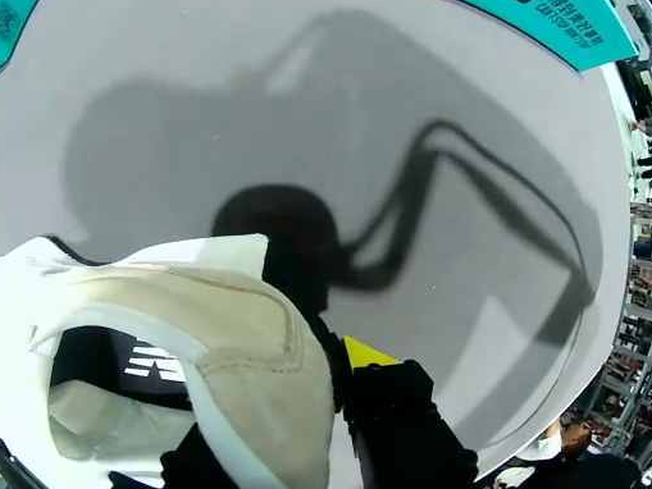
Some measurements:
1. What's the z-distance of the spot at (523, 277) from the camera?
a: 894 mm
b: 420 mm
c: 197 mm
c
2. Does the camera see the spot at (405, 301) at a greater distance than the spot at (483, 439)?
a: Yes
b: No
b
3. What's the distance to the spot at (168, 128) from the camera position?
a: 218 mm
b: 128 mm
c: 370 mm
b
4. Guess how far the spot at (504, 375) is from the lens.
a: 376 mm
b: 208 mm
b
